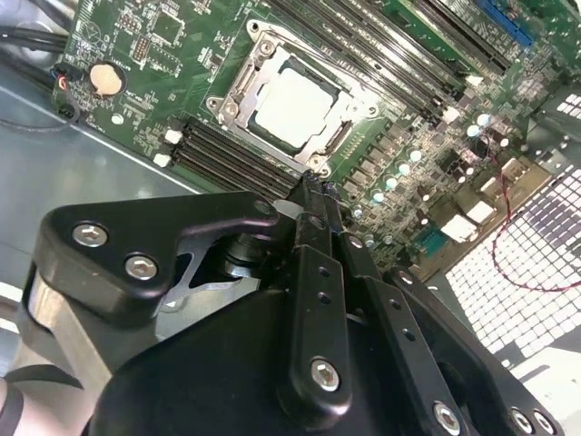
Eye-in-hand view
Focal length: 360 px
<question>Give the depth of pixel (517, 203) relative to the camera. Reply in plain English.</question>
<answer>The distance between the lens and pixel (517, 203) is 246 mm.</answer>
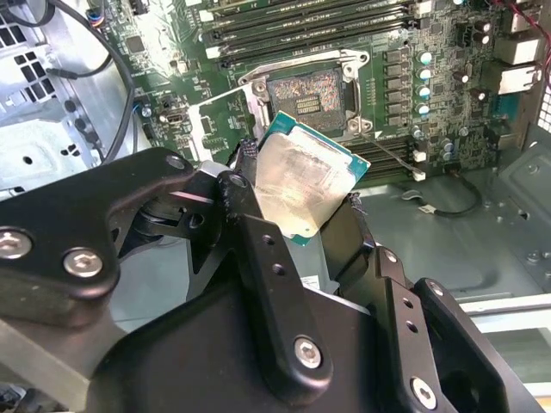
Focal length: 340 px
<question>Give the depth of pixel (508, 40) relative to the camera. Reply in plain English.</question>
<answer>The distance between the lens and pixel (508, 40) is 234 mm.</answer>
